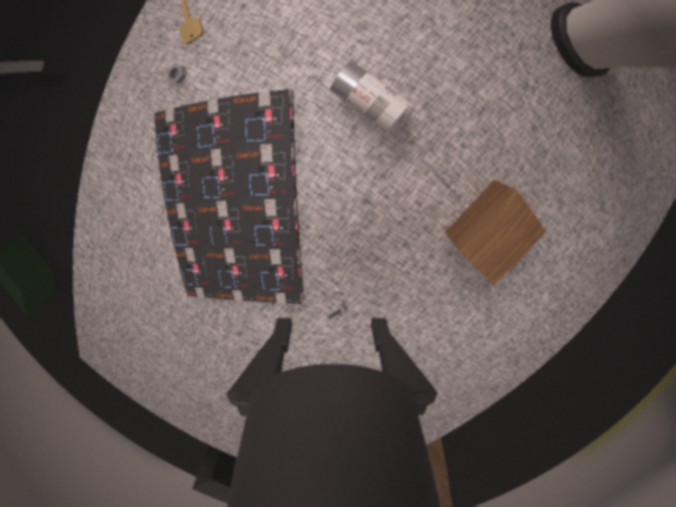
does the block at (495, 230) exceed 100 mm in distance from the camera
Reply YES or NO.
YES
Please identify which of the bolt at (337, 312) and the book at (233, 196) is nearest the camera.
The book
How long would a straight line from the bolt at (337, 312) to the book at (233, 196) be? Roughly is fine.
Approx. 172 mm
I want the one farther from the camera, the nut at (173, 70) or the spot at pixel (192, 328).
The spot at pixel (192, 328)
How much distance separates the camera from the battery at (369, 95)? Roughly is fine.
Approx. 201 mm
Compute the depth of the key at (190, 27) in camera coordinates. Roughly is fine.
Approx. 196 mm
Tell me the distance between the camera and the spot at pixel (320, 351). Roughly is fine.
Approx. 360 mm
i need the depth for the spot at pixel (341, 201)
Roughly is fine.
Approx. 273 mm
